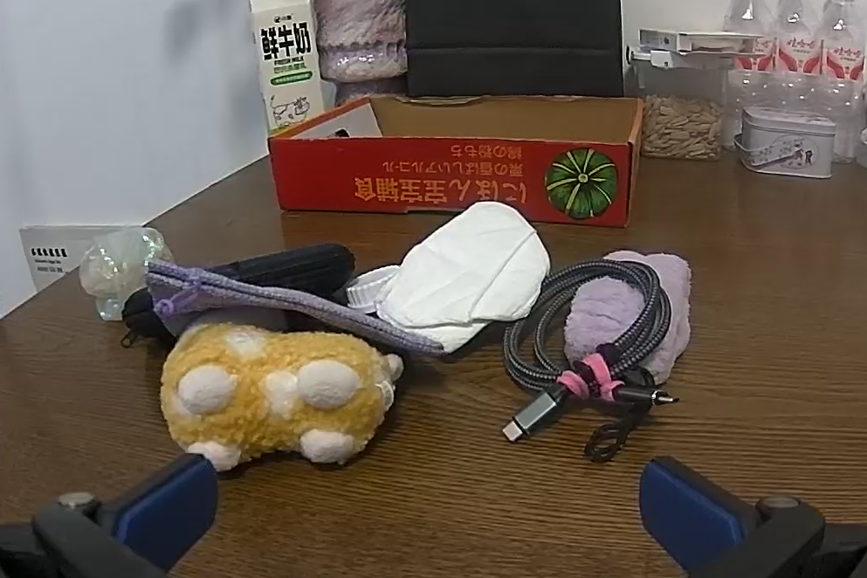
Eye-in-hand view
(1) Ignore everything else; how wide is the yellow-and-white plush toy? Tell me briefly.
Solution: 5.2 centimetres
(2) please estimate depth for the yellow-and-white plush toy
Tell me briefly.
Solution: 26.1 centimetres or so.
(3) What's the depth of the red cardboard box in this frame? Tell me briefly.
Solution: It's 50.0 centimetres away.
